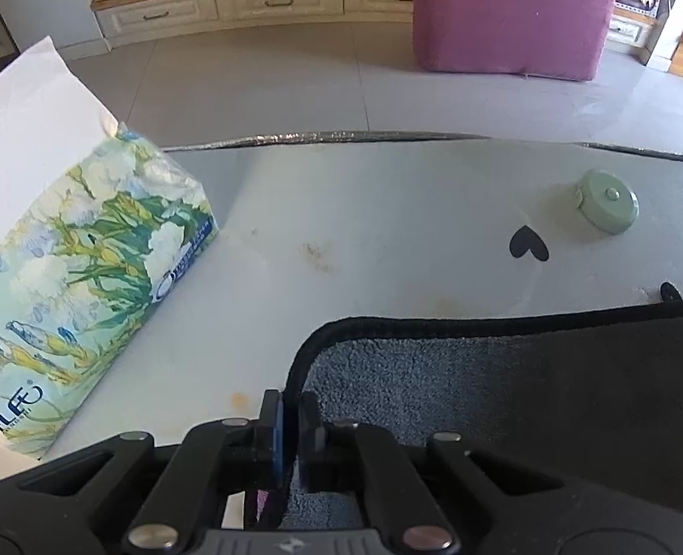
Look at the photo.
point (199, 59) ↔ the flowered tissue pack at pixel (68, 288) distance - 162.5 cm
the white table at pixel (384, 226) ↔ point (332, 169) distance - 5.6 cm
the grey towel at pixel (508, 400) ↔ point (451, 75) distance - 155.2 cm
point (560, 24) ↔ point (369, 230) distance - 158.6 cm
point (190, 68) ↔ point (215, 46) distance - 15.3 cm
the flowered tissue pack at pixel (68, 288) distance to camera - 18.6 cm
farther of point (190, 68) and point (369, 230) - point (190, 68)
